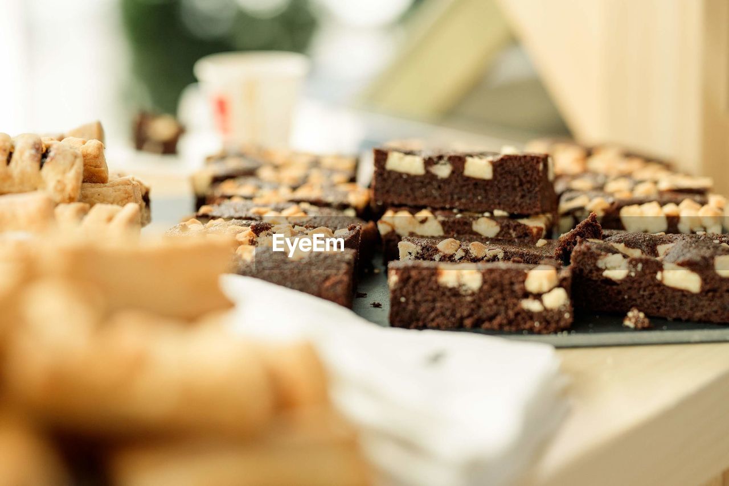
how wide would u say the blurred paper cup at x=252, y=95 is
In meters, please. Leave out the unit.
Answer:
0.069
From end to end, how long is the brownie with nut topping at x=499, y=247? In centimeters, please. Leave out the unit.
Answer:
8.4
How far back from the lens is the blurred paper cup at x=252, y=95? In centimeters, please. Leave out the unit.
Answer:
79.4
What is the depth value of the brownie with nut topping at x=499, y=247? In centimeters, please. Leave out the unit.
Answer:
49.1
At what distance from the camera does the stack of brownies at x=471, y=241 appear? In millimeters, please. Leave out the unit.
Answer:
505
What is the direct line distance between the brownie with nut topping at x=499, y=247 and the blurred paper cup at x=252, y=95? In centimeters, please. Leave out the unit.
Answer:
34.6
